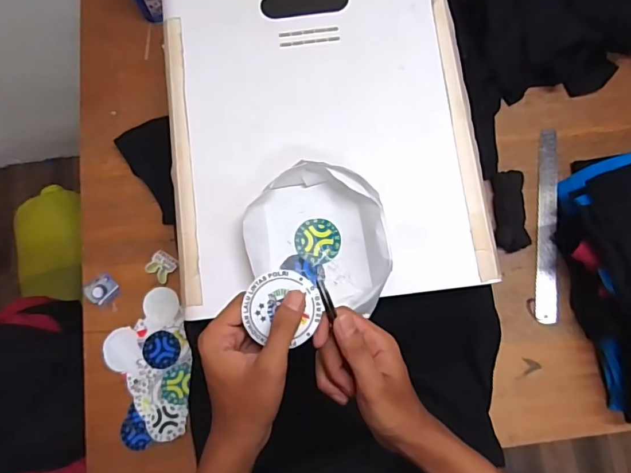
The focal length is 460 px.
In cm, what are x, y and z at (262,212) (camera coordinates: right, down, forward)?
(-6.7, -3.0, 57.7)

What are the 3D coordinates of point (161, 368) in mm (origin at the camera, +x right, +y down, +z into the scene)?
(-234, 200, 692)

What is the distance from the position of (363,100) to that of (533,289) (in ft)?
1.32

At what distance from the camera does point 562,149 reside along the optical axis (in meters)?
0.77

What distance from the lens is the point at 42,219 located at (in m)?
1.44

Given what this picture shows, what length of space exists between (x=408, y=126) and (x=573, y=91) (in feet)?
1.26

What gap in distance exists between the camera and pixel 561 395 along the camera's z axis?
0.69 meters

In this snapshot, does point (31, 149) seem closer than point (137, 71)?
No

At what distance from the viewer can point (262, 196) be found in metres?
0.58

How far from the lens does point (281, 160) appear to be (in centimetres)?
59.2

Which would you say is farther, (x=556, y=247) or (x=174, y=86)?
(x=556, y=247)

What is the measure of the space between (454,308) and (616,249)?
228mm

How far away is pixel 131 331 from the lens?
71.4 cm

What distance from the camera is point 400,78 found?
619 mm

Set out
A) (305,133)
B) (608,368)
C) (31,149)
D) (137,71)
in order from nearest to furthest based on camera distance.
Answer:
(305,133), (608,368), (137,71), (31,149)

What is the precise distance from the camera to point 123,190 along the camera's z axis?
2.483ft

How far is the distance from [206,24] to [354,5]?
208 millimetres

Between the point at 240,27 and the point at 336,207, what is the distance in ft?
0.96

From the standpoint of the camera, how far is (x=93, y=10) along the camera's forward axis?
853 mm

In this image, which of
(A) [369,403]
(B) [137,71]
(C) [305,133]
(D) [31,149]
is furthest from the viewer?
(D) [31,149]

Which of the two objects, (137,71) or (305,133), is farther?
(137,71)

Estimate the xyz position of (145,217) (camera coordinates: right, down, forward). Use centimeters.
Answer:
(-27.8, -3.2, 75.1)

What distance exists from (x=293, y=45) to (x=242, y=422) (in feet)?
1.62
